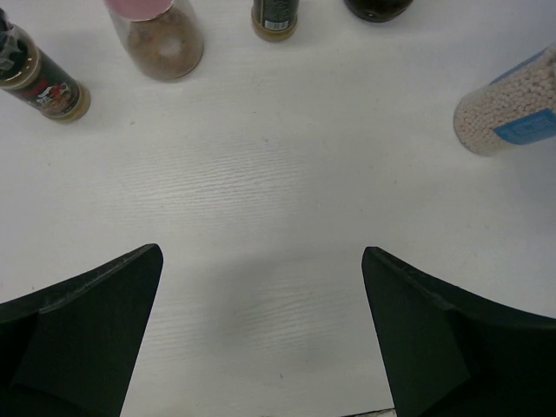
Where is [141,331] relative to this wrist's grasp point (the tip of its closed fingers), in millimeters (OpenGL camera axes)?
(-45, -28, 21)

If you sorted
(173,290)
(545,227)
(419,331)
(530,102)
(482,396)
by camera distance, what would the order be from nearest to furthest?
(482,396) < (419,331) < (530,102) < (173,290) < (545,227)

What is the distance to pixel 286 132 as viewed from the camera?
0.952ft

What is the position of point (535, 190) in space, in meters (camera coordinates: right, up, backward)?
(0.238, 0.021, -0.305)

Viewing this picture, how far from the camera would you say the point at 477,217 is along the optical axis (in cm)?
30.0

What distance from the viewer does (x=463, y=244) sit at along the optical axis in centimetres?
29.8

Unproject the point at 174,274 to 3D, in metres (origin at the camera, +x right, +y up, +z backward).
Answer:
(-0.082, -0.049, -0.278)

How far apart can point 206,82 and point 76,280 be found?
8.99 inches

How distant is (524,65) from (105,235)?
334 mm

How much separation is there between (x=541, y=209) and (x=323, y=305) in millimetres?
218

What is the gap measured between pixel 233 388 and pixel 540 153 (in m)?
0.343

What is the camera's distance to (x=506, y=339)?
0.058 m

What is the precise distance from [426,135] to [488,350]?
0.893 ft

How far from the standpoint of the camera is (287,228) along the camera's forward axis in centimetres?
28.6

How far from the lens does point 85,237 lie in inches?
10.78

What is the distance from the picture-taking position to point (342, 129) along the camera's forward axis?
29.4cm

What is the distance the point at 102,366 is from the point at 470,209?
0.306m

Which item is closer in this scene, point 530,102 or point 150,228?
point 530,102

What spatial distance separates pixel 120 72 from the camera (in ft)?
0.924

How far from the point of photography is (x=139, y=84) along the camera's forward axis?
11.12 inches

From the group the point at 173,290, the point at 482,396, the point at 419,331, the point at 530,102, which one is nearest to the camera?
the point at 482,396

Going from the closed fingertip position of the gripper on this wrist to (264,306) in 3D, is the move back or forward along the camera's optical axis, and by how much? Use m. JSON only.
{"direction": "forward", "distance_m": 0.133}

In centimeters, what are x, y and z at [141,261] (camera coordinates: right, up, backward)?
(-5.0, -1.8, -12.8)

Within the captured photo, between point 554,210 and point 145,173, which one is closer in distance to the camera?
point 145,173

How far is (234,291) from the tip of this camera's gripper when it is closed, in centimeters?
14.2

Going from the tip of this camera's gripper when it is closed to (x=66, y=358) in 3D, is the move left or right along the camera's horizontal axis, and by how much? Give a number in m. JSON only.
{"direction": "left", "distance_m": 0.046}

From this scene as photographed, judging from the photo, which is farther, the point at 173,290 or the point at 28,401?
the point at 173,290
